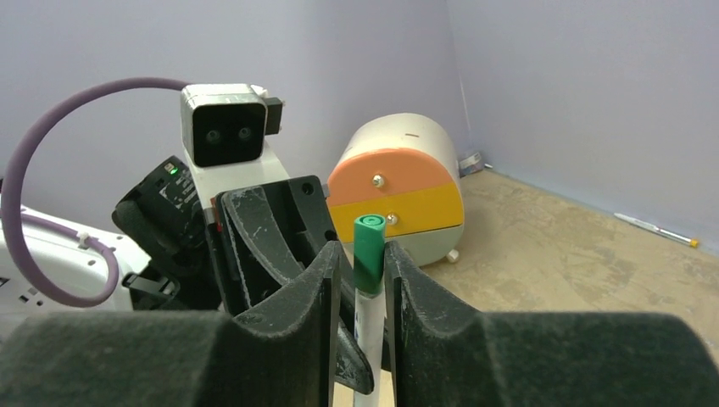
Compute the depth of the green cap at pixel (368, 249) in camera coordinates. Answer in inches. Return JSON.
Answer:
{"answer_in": 5.3}
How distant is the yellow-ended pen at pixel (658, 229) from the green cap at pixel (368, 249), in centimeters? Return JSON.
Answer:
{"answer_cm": 65.3}
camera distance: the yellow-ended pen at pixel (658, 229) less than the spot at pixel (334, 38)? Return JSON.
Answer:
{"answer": true}
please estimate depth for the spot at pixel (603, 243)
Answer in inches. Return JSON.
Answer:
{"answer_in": 23.5}
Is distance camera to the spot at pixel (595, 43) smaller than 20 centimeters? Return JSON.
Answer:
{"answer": false}
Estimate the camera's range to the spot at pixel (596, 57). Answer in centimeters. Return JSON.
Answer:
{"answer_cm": 55.7}
